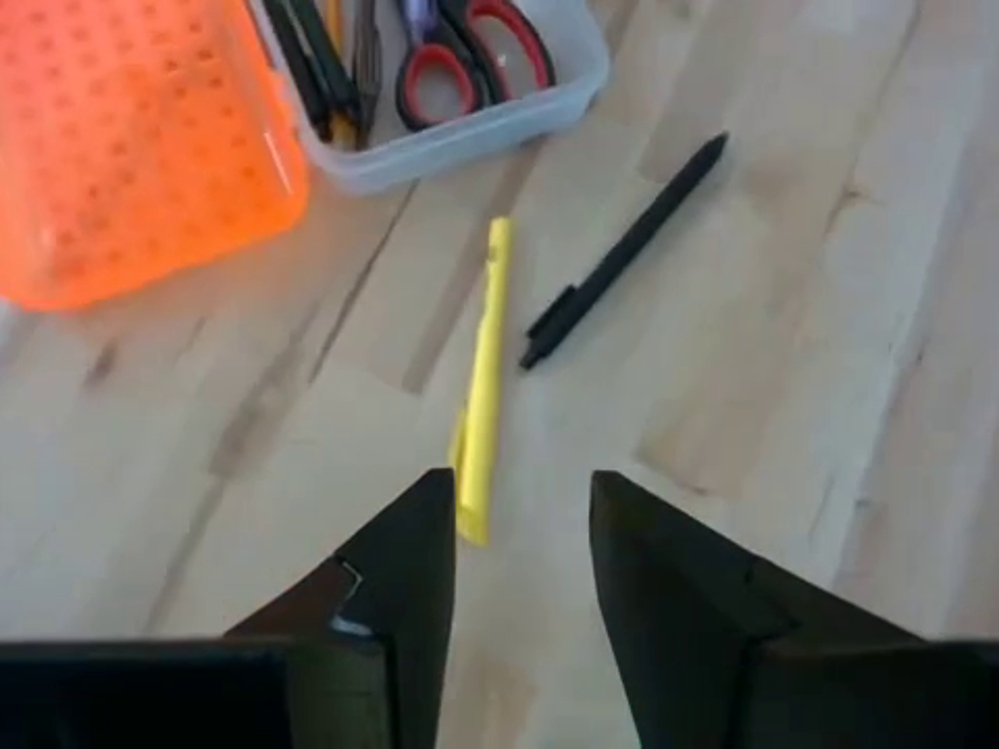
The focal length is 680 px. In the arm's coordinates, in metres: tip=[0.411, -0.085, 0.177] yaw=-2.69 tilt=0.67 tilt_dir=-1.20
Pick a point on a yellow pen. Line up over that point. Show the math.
Yellow pen: at (481, 385)
Going straight down, the gripper lands at: (462, 559)
Gap right in the picture ~ 0.007 m
Gap up in the picture ~ 0.067 m
Picture right, in the arm's axes = (cos(yaw), sin(yaw)) = (cos(-2.69), sin(-2.69)) = (-0.900, -0.436)
Picture up, in the arm's axes = (-sin(yaw), cos(yaw)) = (0.436, -0.900)
Move = gap right * picture right + gap up * picture up = 0.007 * (-0.900, -0.436) + 0.067 * (0.436, -0.900) = (0.023, -0.063) m
Target = tip + move = (0.411, -0.085) + (0.023, -0.063) = (0.434, -0.148) m
Length of the move = sqrt(0.023**2 + (-0.063)**2) = 0.067 m
Already lined up (within 0.02 m)? 0.067 >= 0.02, so no
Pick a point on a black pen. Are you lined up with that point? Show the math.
Black pen: at (623, 250)
Going straight down, the gripper lands at: (462, 559)
Gap right in the picture ~ 0.068 m
Gap up in the picture ~ 0.127 m
Picture right, in the arm's axes = (cos(yaw), sin(yaw)) = (cos(-2.69), sin(-2.69)) = (-0.900, -0.436)
Picture up, in the arm's axes = (-sin(yaw), cos(yaw)) = (0.436, -0.900)
Move = gap right * picture right + gap up * picture up = 0.068 * (-0.900, -0.436) + 0.127 * (0.436, -0.900) = (-0.006, -0.144) m
Target = tip + move = (0.411, -0.085) + (-0.006, -0.144) = (0.405, -0.229) m
Length of the move = sqrt((-0.006)**2 + (-0.144)**2) = 0.144 m
Lined up (within 0.02 m)? 0.144 >= 0.02, so no
